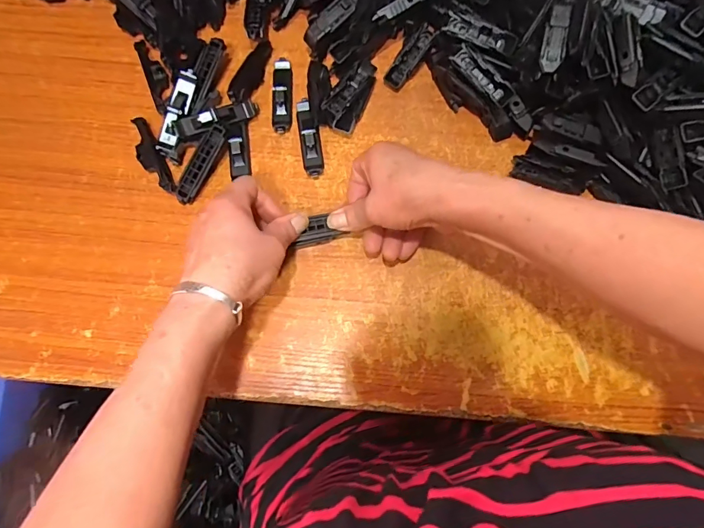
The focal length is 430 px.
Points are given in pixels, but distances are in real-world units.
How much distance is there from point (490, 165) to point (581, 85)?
0.347 feet

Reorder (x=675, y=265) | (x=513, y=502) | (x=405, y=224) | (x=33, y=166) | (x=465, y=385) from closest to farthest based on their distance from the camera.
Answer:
(x=513, y=502)
(x=675, y=265)
(x=405, y=224)
(x=465, y=385)
(x=33, y=166)

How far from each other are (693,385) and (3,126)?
66.4cm

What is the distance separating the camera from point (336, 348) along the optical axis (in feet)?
1.22

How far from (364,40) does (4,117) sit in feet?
1.16

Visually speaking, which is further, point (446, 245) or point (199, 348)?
point (446, 245)

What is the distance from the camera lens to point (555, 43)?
0.37 metres

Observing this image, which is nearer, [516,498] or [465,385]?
[516,498]

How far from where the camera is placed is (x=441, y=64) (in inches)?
16.08

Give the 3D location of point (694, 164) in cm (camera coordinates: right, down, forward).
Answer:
(29.1, -8.5, 36.5)

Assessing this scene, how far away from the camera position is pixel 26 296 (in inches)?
15.02

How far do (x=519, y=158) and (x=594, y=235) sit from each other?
0.17 metres

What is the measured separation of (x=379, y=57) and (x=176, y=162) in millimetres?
227

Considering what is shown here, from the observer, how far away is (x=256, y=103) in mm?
424

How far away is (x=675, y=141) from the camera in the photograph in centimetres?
37.6

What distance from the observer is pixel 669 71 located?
0.37m

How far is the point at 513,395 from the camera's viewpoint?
361 millimetres

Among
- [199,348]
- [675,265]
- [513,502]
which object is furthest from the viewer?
[199,348]

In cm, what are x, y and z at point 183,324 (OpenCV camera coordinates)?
(-10.5, 3.7, 26.7)

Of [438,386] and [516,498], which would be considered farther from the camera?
[438,386]

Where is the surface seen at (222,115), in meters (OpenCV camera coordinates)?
(-0.117, -0.135, 0.391)

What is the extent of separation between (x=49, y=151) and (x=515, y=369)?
0.47 metres

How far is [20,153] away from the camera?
0.41m
